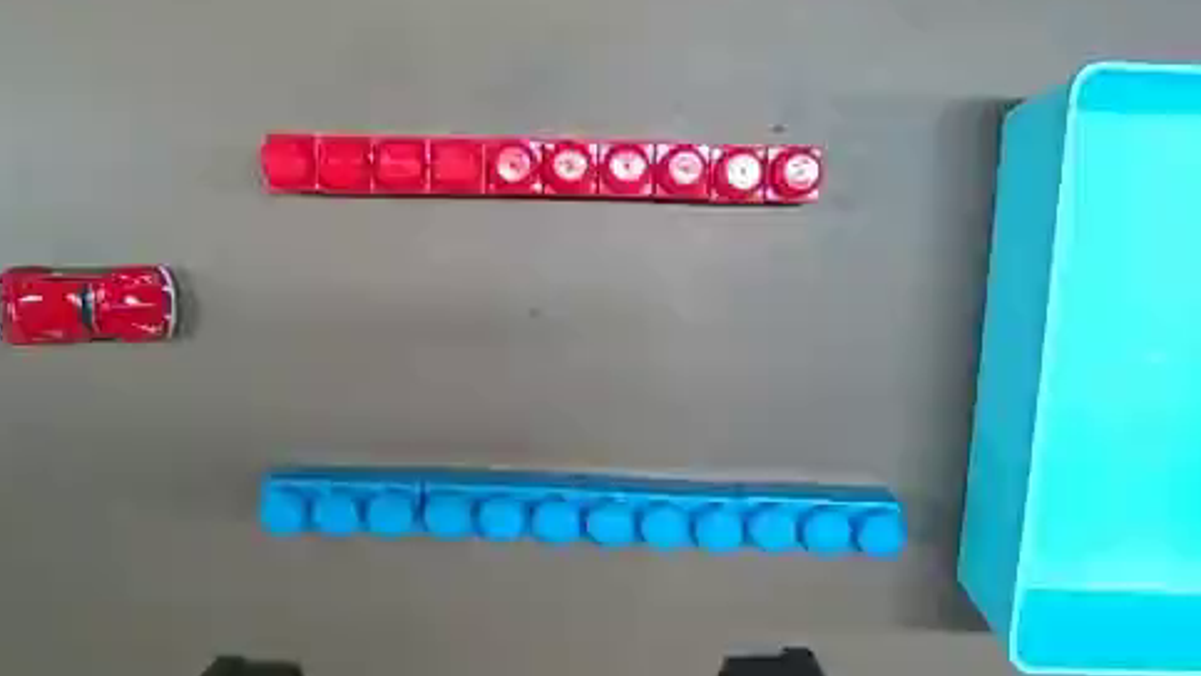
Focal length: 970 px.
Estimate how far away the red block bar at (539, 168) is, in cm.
53.1
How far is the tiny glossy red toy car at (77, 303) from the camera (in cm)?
56.6
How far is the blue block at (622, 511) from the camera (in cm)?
56.5
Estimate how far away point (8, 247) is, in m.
0.579
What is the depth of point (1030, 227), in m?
0.517
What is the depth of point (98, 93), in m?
0.565
